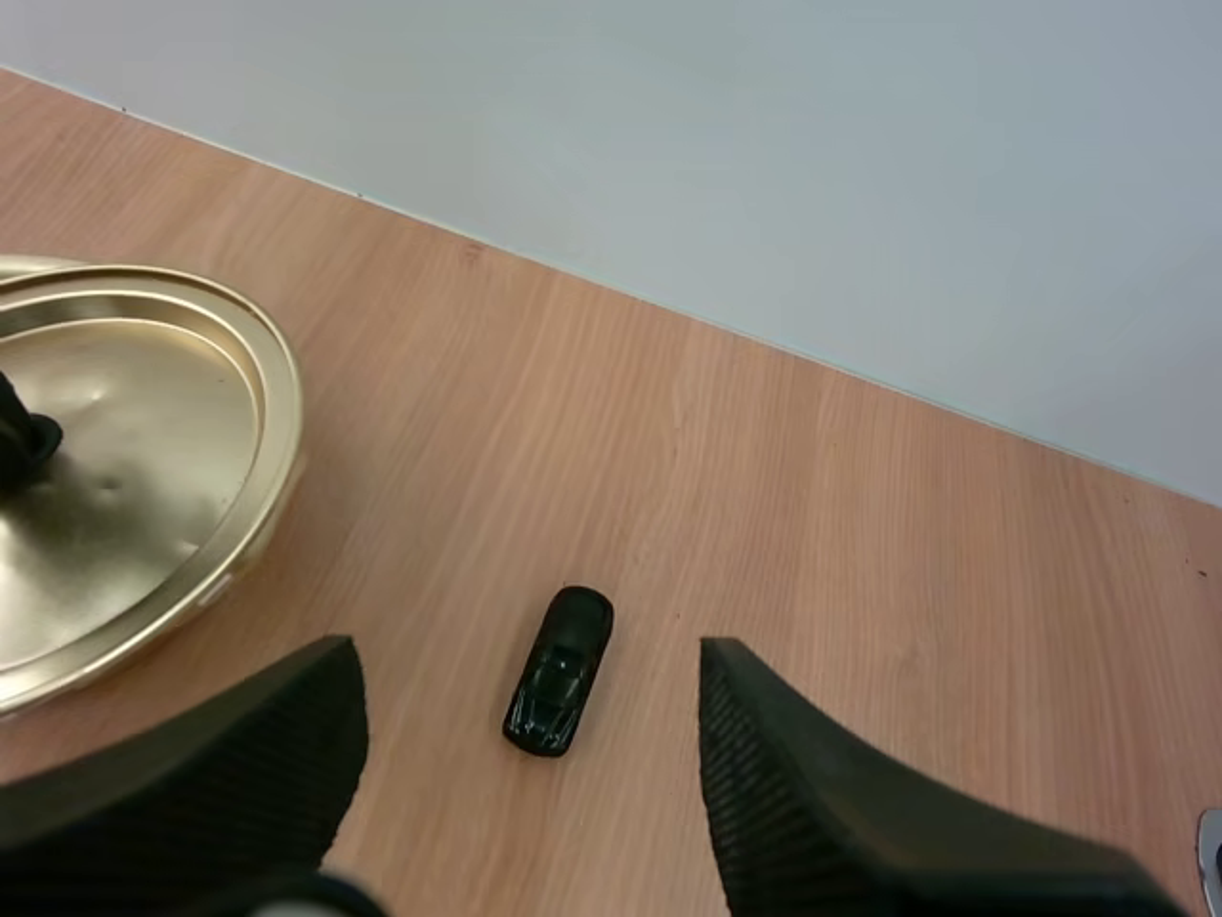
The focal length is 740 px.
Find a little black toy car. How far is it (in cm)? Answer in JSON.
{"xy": [562, 671], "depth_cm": 28.8}
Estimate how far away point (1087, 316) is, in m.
0.370
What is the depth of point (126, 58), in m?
0.390
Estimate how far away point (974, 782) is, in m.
0.322
